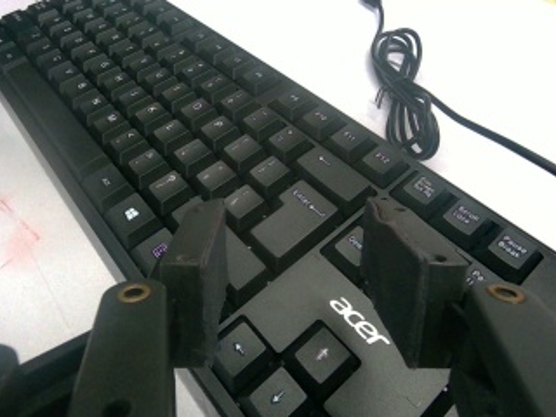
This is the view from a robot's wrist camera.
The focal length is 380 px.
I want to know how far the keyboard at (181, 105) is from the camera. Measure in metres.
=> About 0.194 m.
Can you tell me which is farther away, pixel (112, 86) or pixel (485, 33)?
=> Pixel (485, 33).
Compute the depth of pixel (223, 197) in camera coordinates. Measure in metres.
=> About 0.161 m.
